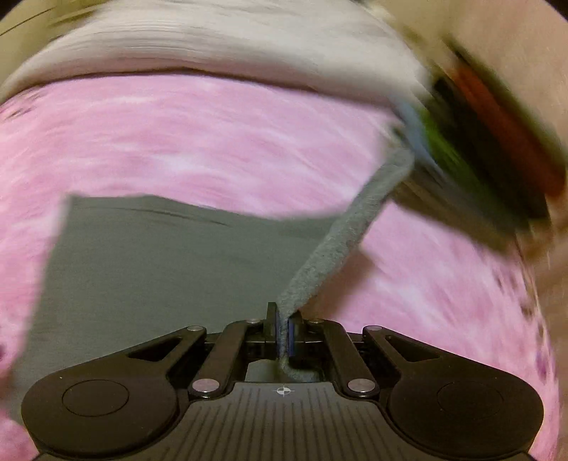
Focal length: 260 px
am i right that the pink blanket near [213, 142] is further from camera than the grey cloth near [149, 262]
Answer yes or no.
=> yes
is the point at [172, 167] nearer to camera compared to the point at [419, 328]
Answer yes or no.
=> no
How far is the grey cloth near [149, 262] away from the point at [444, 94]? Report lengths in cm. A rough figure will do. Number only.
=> 43
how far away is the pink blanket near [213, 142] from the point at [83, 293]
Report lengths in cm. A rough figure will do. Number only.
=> 28
